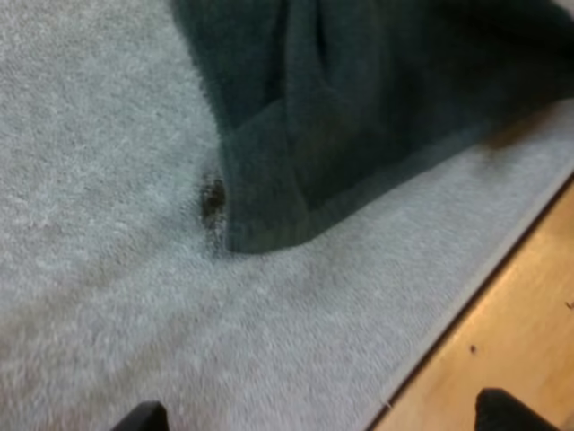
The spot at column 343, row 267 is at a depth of 29.1 cm.
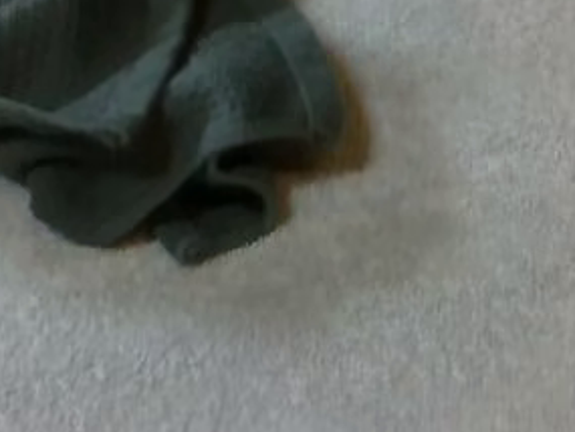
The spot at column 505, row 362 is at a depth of 40.1 cm.
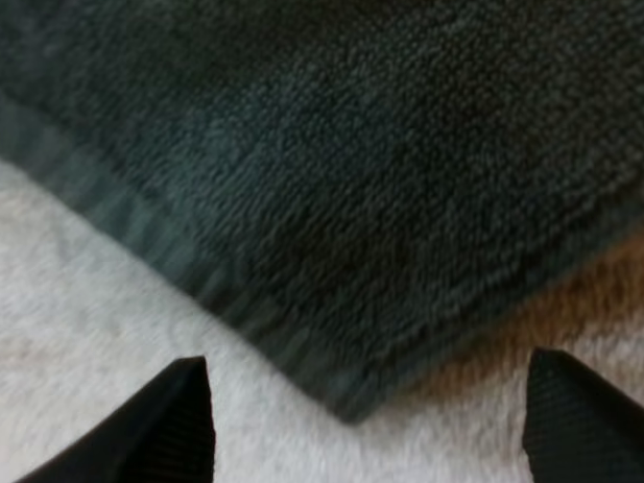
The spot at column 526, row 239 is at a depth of 12.8 cm.
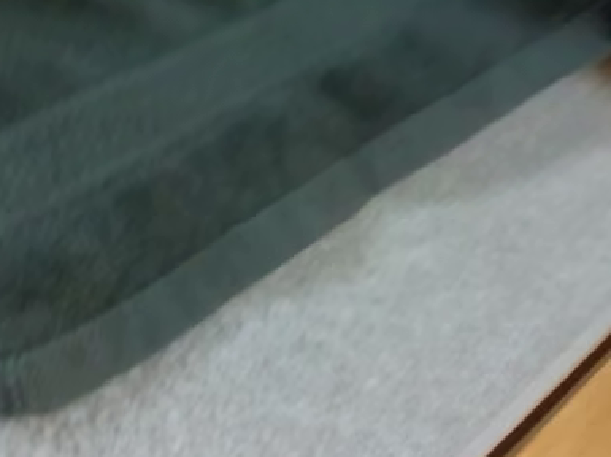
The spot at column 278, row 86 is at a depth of 29.7 cm.
